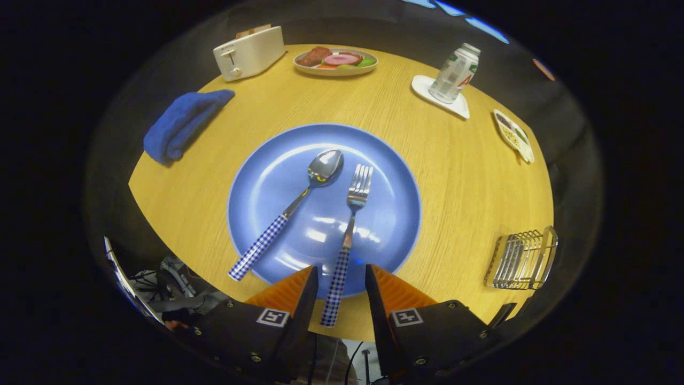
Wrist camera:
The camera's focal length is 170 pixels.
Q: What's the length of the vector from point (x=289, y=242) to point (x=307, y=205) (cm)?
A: My estimate is 4.8 cm.
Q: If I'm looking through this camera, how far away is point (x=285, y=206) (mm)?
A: 177 mm, roughly.
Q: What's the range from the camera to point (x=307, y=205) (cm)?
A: That's 18.0 cm.
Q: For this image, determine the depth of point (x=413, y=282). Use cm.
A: I'd say 17.1 cm.
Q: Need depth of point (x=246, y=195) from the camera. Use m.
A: It's 0.171 m away.
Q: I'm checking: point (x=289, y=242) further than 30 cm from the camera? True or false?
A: False
